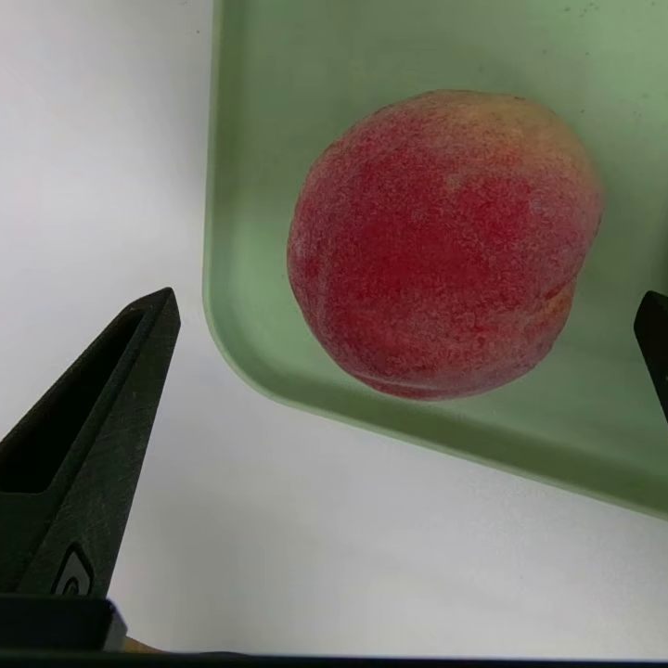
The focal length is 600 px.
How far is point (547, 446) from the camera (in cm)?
18.7
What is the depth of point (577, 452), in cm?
18.5
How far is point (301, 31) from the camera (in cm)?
17.4
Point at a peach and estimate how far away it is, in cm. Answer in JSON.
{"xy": [448, 210], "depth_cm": 10.8}
